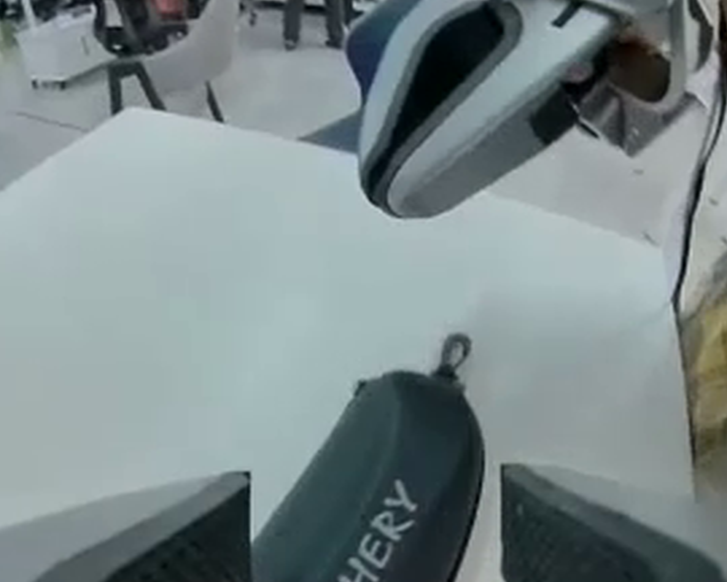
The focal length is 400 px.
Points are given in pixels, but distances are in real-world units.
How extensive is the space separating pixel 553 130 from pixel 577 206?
1.94 m

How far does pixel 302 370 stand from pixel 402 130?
0.14m

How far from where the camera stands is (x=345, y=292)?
0.27 m

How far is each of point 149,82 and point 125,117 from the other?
75.8cm

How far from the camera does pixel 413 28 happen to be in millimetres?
163

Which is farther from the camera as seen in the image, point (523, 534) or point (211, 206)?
point (211, 206)

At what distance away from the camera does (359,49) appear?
1.08m

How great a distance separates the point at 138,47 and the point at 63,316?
2401mm

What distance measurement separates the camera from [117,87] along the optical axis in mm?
993

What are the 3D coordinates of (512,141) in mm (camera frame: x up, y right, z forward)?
(53, 53, 135)

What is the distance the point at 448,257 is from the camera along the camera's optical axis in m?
0.30

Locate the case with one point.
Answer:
(367, 545)

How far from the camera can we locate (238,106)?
230.6 centimetres

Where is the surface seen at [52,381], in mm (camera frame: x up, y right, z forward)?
(-55, -184, 207)

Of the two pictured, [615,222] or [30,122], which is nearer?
[615,222]

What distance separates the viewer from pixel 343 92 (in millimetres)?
2486

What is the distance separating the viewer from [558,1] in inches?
4.70

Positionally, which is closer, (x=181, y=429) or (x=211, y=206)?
(x=181, y=429)
